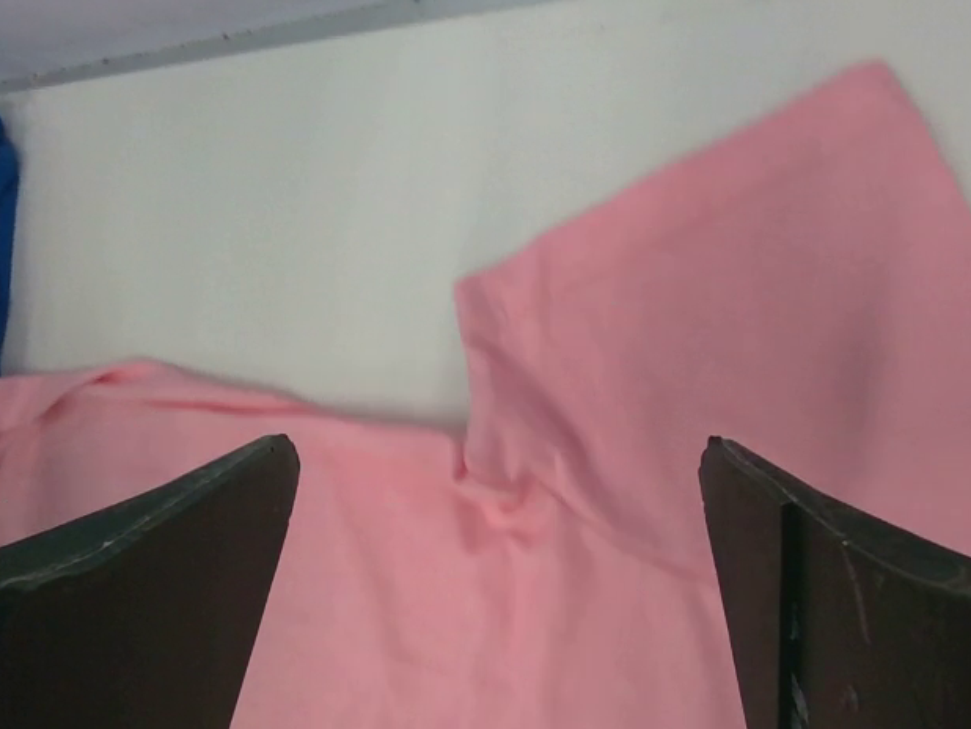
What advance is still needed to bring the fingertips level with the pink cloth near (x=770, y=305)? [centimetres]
Approximately 7.8 centimetres.
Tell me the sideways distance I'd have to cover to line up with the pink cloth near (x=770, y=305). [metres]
For the pink cloth near (x=770, y=305): 0.090 metres to the right.
